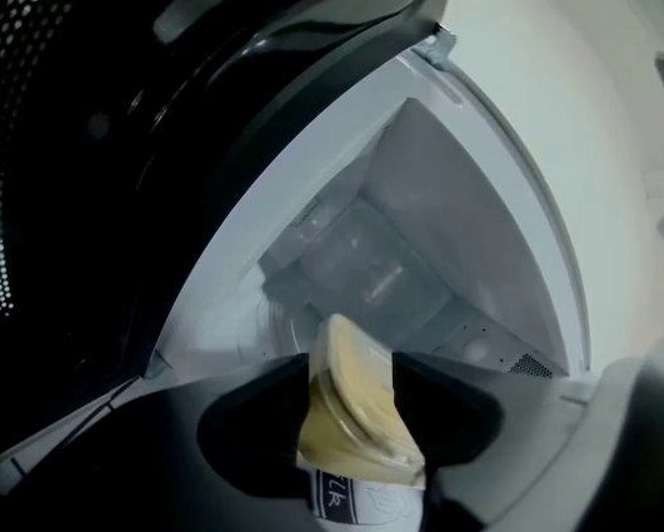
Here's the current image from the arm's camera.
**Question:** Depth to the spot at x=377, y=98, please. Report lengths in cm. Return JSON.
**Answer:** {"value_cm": 6.1}

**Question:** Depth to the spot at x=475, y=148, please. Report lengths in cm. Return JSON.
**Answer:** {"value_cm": 6.4}

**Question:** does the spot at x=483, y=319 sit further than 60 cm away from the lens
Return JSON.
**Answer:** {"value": false}

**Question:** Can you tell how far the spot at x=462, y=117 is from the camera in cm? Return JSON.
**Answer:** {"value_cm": 6.1}

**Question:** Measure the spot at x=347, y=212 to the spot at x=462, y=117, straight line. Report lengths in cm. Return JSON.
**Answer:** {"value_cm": 27.6}

